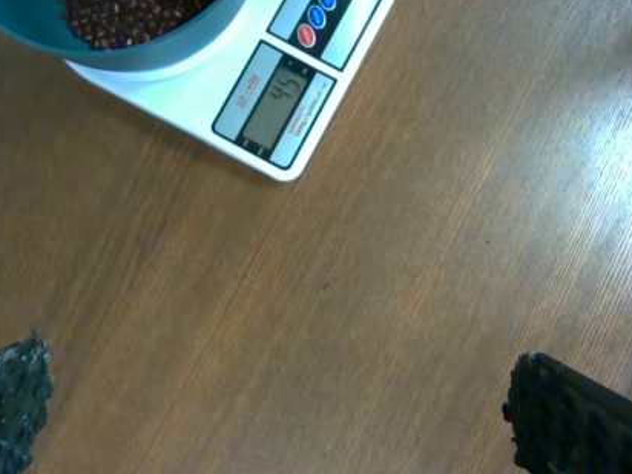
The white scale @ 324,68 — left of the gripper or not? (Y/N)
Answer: N
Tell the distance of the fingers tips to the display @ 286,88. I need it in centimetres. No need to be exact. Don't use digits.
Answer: twenty-five centimetres
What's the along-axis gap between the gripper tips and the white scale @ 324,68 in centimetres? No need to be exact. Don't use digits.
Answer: twenty-five centimetres
